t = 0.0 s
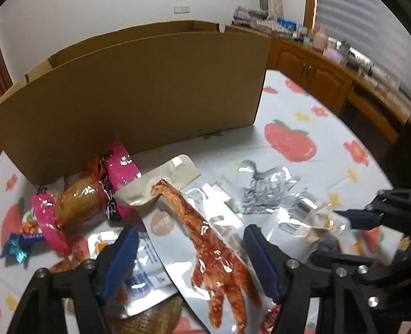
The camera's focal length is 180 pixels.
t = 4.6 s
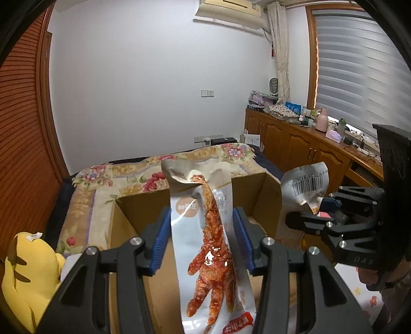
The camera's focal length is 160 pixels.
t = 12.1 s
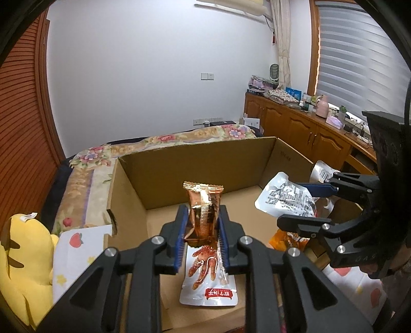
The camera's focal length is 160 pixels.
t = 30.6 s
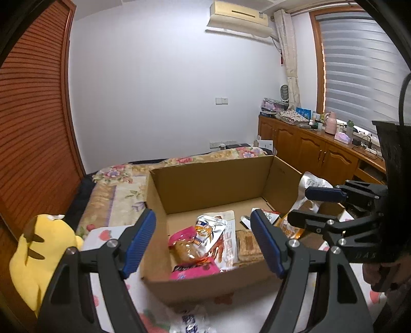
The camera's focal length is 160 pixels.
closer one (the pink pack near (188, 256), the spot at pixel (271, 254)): spot at pixel (271, 254)
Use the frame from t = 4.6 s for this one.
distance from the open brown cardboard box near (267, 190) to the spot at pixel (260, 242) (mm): 267
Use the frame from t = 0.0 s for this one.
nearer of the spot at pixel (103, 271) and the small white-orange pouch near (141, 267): spot at pixel (103, 271)
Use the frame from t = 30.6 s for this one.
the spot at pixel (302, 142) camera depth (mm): 1422
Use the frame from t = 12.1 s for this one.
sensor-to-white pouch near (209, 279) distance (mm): 174
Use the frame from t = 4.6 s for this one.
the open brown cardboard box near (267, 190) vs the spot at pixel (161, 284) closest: spot at pixel (161, 284)
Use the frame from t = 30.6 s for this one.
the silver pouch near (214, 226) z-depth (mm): 308
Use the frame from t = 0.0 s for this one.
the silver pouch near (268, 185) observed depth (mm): 175
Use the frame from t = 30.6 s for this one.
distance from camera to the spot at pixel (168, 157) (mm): 2047
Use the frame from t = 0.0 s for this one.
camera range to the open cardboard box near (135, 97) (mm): 143
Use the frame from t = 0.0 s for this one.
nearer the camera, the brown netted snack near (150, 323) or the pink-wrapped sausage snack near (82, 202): brown netted snack
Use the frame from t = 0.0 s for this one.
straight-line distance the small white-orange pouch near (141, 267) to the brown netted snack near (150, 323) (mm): 40
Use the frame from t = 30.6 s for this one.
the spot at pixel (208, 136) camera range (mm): 2078
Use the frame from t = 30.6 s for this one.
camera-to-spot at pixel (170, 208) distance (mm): 360
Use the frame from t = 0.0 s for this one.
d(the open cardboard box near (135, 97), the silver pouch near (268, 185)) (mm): 151
